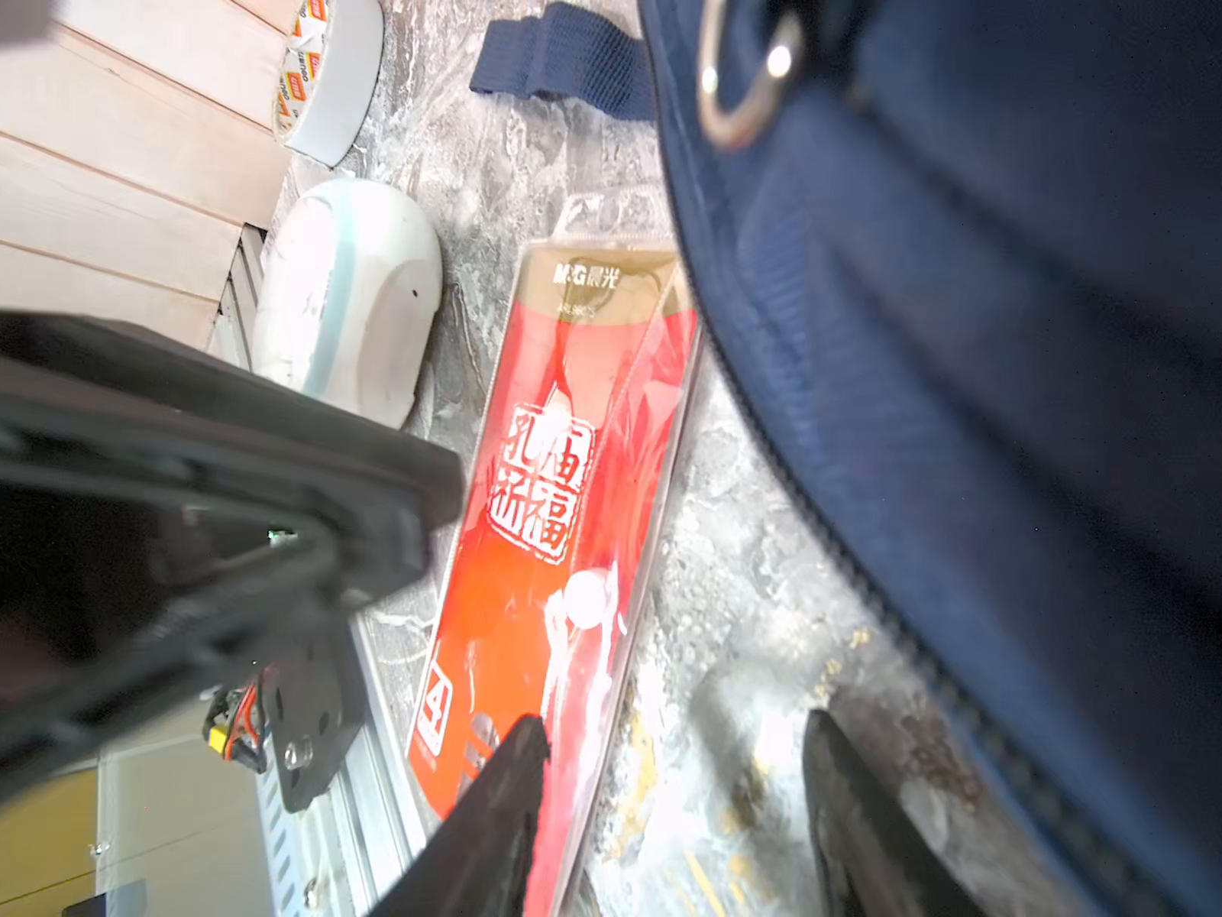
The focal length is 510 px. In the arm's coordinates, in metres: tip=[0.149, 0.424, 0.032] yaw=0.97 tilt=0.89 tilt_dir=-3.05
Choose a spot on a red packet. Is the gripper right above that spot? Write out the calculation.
Red packet: pixel (577, 450)
Going straight down, the gripper lands at: (721, 714)
Offset right in the image ≈ -0.038 m
Offset up in the image ≈ 0.057 m
Image right, in the arm's axes = (cos(yaw), sin(yaw)) = (cos(0.97), sin(0.97)) = (0.565, 0.825)
Image up, in the arm's axes = (-sin(yaw), cos(yaw)) = (-0.825, 0.565)
Move = offset right * image right + offset up * image up = -0.038 * (0.565, 0.825) + 0.057 * (-0.825, 0.565) = (-0.068, 0.001) m
Target = tip + move = (0.149, 0.424) + (-0.068, 0.001) = (0.081, 0.425) m
Distance to move = sqrt((-0.068)^2 + 0.001^2) = 0.068 m
Lined up (within 0.02 m)? 0.068 >= 0.02, so no
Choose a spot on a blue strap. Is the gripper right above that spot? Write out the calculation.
Blue strap: pixel (566, 52)
Going straight down, the gripper lands at: (721, 714)
Offset right in the image ≈ -0.040 m
Offset up in the image ≈ 0.169 m
Image right, in the arm's axes = (cos(yaw), sin(yaw)) = (cos(0.97), sin(0.97)) = (0.565, 0.825)
Image up, in the arm's axes = (-sin(yaw), cos(yaw)) = (-0.825, 0.565)
Move = offset right * image right + offset up * image up = -0.040 * (0.565, 0.825) + 0.169 * (-0.825, 0.565) = (-0.162, 0.062) m
Target = tip + move = (0.149, 0.424) + (-0.162, 0.062) = (-0.013, 0.486) m
Distance to move = sqrt((-0.162)^2 + 0.062^2) = 0.173 m
Lined up (within 0.02 m)? 0.173 >= 0.02, so no
